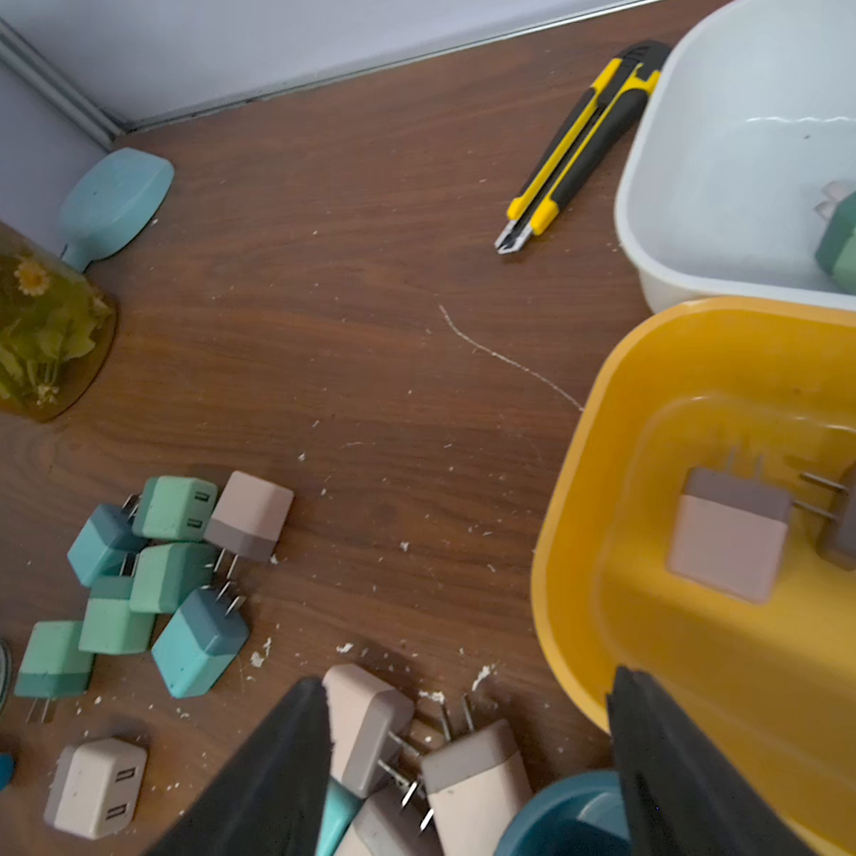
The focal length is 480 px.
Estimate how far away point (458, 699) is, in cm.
25.3
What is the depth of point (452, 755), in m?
0.221
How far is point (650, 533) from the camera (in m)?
0.244
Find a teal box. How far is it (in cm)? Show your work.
Position in the image: (197, 646)
Endpoints: (168, 624), (226, 668)
Size in pixels = √((226 - 168)² + (668 - 624)²) = 73 px
True size ≈ 4.6 cm
Distance = focal length · true size / size in pixels = 480 · 4.6 / 73 = 30.2 cm
